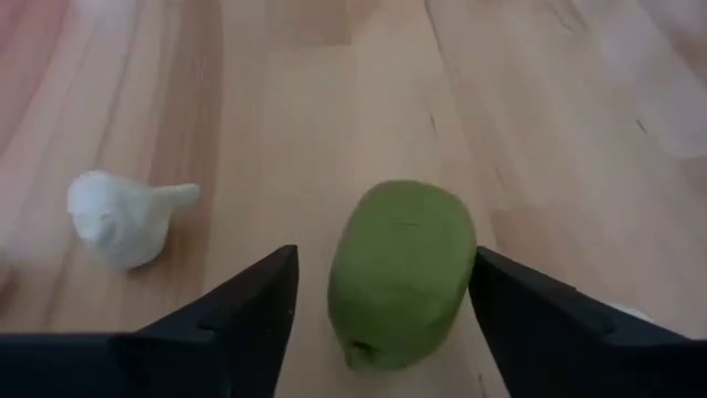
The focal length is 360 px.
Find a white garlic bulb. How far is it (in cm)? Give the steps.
Pixel: (123, 217)
Opposite edges: (122, 269), (135, 180)
Size in pixels = sqrt((135 - 122)^2 + (269 - 180)^2) = 90 px
Physical size ≈ 3.0 cm
Distance from the camera = focal length * physical size / size in pixels = 360 * 3.0 / 90 = 12.0 cm
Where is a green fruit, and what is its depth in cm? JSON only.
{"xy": [400, 271], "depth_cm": 8.7}
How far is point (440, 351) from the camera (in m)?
0.118
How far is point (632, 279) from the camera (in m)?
0.132
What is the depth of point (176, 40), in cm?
18.9
